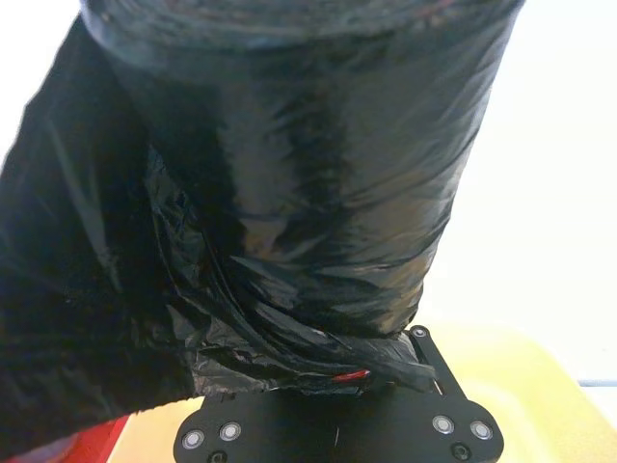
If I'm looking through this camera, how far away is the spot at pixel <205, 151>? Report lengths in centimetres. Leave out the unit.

6.6

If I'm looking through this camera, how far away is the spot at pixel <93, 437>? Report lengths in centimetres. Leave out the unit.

32.2

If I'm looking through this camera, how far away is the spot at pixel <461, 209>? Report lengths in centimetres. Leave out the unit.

33.2

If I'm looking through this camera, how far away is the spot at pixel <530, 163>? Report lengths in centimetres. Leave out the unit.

30.3

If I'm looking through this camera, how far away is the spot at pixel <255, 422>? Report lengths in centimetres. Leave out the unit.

10.7

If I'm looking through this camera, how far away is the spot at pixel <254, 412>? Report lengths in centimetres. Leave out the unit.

11.0

